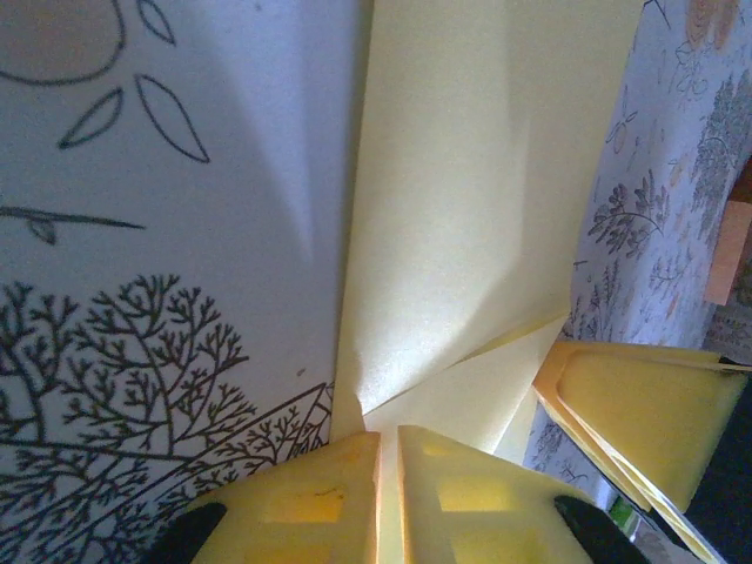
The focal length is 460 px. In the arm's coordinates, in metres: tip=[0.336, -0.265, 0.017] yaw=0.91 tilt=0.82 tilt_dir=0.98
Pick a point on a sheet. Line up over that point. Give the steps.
Sheet: at (470, 212)
Where the gripper would land: (380, 444)
Offset right in the picture ≈ 0.027 m
Offset up in the picture ≈ 0.045 m
Picture right, in the arm's axes = (cos(yaw), sin(yaw)) = (cos(0.91), sin(0.91)) = (0.614, 0.790)
Picture up, in the arm's axes = (-sin(yaw), cos(yaw)) = (-0.790, 0.614)
Move = offset right * picture right + offset up * picture up = 0.027 * (0.614, 0.790) + 0.045 * (-0.790, 0.614) = (-0.019, 0.049) m
New position = tip + move = (0.336, -0.265) + (-0.019, 0.049) = (0.317, -0.216) m
Distance to move = sqrt((-0.019)^2 + 0.049^2) = 0.053 m
Lined up before moving (within 0.02 m)? 0.053 >= 0.02, so no
